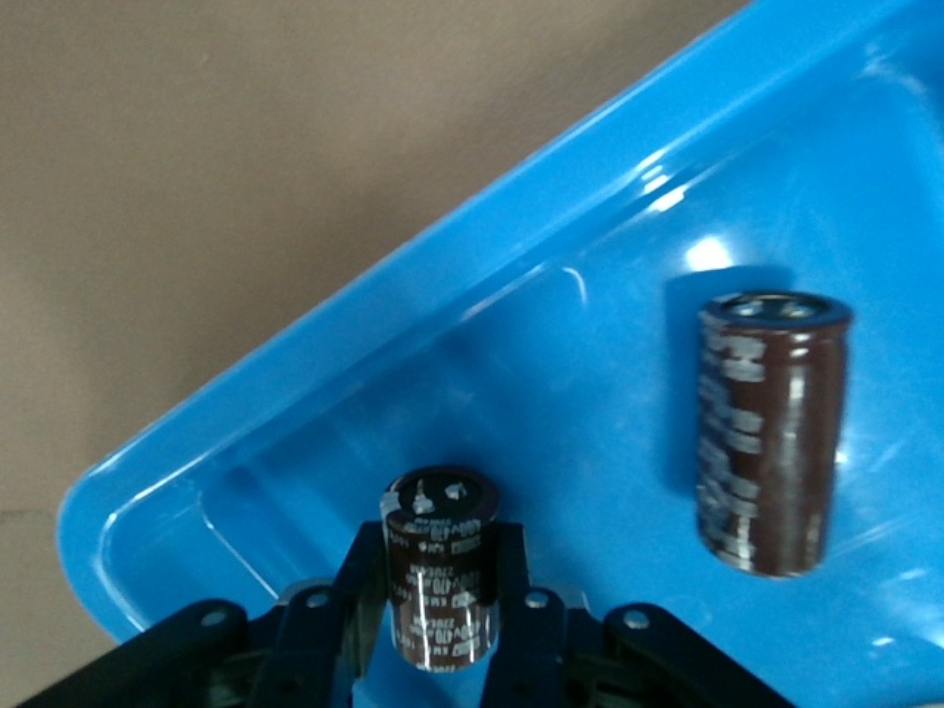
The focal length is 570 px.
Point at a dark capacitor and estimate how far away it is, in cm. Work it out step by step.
Pixel: (440, 568)
Edge pixels: (437, 466), (447, 671)
Size in the image = √((447 − 437)² + (671 − 466)²) = 205 px
Physical size ≈ 5.3 cm
Distance from the camera = focal length × physical size / size in the image = 570 × 5.3 / 205 = 14.7 cm
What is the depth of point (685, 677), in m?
0.093
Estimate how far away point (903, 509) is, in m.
0.154
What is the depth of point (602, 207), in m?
0.106
